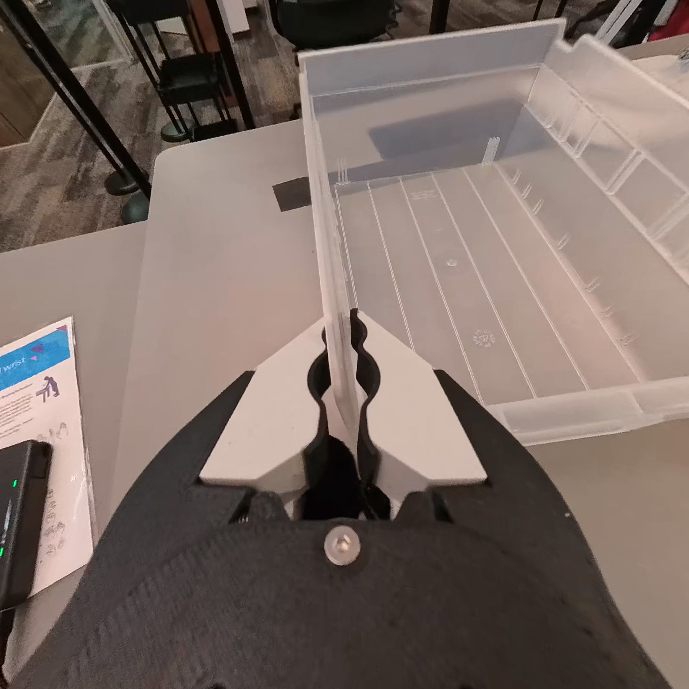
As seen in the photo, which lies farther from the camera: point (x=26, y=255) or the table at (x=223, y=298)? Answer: point (x=26, y=255)
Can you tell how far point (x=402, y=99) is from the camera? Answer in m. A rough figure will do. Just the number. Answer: 0.25
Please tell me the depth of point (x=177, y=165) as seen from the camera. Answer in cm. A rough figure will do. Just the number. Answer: 36
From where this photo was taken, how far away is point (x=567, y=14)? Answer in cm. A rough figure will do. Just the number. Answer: 244
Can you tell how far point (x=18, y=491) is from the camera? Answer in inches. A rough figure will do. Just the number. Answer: 10
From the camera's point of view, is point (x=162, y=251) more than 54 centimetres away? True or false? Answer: false
